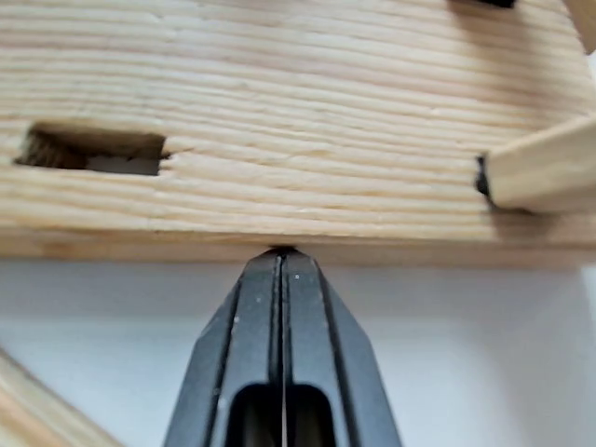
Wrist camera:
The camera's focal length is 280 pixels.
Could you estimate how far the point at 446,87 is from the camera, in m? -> 0.109
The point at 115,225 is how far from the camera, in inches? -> 3.1
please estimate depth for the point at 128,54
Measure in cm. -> 9.2
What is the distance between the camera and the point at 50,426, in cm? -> 7.7
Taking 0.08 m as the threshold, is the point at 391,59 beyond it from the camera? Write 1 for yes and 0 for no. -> 1
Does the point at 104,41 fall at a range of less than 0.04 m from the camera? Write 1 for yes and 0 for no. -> 0
